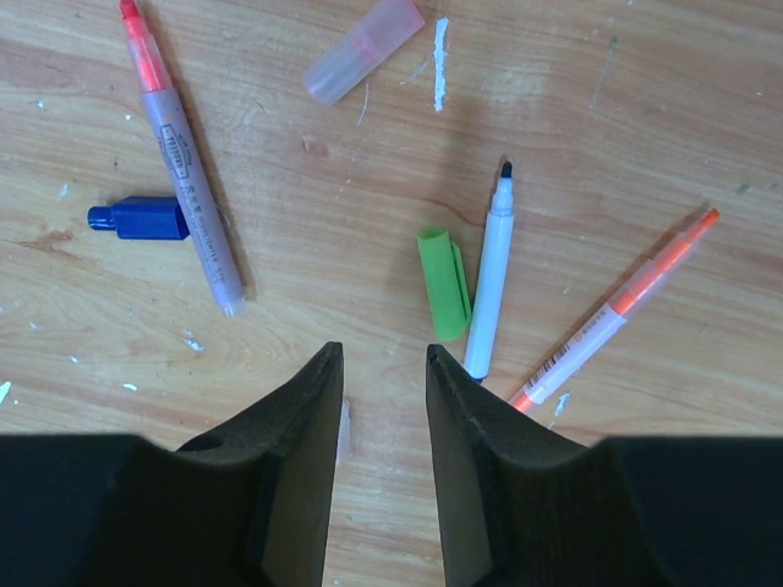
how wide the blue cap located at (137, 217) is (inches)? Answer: Approx. 0.6 in
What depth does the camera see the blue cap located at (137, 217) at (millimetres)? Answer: Approx. 162 mm
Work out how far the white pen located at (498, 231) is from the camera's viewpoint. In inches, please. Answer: Approx. 6.3 in
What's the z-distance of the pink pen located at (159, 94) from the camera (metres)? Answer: Approx. 0.145 m
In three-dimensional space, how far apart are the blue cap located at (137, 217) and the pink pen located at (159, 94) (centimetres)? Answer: Approx. 4.2 cm
